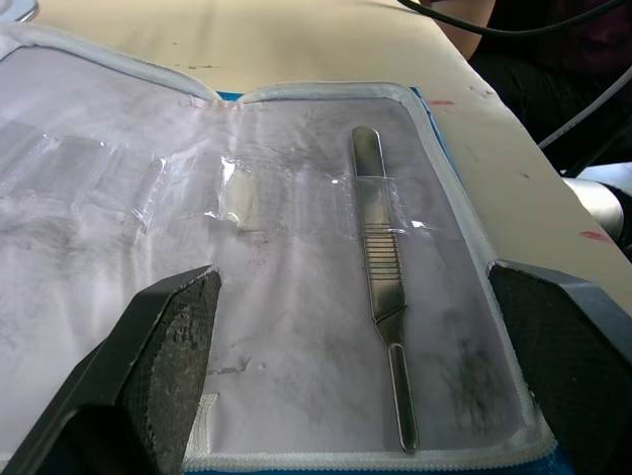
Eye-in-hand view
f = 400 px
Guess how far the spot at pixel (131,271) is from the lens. 107 mm.
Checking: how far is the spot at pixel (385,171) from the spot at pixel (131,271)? 88 mm.
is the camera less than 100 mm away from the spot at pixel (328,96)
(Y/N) N.
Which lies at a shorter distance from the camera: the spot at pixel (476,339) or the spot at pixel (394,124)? The spot at pixel (476,339).
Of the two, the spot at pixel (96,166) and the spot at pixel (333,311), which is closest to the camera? The spot at pixel (333,311).
